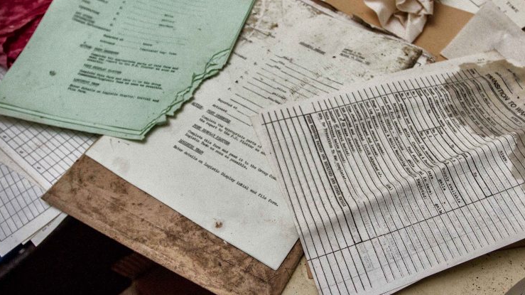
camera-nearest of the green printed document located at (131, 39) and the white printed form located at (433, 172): white printed form
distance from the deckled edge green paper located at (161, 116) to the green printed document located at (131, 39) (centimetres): 10.6
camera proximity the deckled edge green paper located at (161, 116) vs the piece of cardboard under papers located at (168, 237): piece of cardboard under papers
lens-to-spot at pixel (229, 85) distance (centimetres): 44.9
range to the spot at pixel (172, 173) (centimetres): 39.4
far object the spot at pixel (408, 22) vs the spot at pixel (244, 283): spot at pixel (408, 22)
